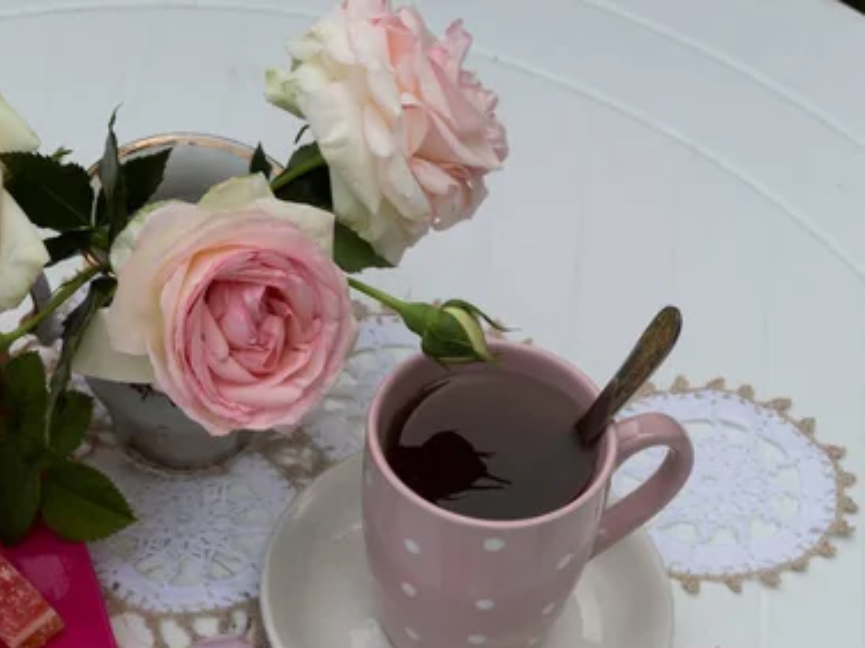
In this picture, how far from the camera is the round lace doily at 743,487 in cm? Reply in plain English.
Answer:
I'd estimate 85.5 cm.
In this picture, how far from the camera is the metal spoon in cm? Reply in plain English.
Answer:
I'd estimate 73.2 cm.
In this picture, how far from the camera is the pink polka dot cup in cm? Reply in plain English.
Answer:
I'd estimate 74.0 cm.
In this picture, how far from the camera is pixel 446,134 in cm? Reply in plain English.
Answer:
I'd estimate 73.5 cm.
